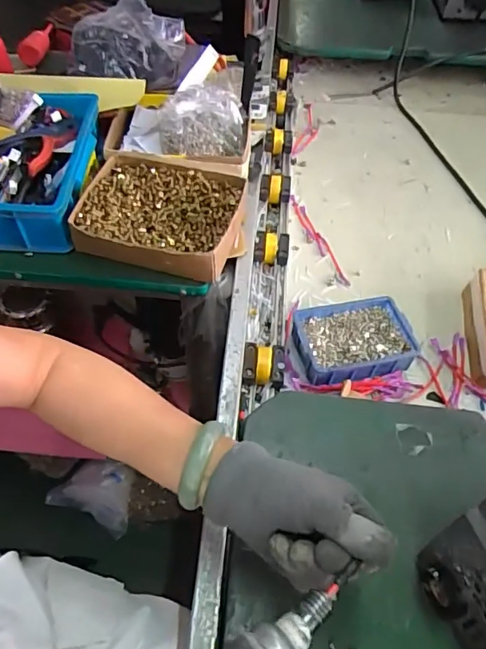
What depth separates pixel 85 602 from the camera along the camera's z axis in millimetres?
531

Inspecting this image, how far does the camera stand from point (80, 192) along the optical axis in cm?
68.7

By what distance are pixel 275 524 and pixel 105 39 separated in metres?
0.822

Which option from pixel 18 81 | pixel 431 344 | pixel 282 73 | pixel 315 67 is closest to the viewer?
pixel 431 344

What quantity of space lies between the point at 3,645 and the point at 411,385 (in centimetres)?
52.2

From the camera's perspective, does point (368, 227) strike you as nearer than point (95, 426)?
No

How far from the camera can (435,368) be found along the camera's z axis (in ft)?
2.278

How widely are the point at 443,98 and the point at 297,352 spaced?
0.831 m

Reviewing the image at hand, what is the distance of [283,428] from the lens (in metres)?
0.538

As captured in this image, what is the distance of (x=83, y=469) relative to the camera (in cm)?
120.8

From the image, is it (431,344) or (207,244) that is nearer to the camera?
(207,244)

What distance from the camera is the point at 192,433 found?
0.403m

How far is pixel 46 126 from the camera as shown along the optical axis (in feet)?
2.440

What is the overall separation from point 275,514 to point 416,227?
64.1cm

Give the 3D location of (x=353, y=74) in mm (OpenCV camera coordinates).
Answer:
(275, -626, 1218)

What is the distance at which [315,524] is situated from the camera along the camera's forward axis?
35.7 cm

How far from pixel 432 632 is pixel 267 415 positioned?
23.1 centimetres

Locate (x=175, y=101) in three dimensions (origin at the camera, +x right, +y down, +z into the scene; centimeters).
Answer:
(-10.5, -34.9, 75.2)

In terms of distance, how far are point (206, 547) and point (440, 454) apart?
25.4cm

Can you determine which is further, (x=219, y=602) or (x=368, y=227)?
(x=368, y=227)

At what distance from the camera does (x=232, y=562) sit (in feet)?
1.514

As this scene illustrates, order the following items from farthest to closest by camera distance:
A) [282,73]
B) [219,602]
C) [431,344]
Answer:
[282,73] > [431,344] > [219,602]

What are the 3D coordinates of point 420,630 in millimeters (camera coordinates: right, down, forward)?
(144, 248, 429)
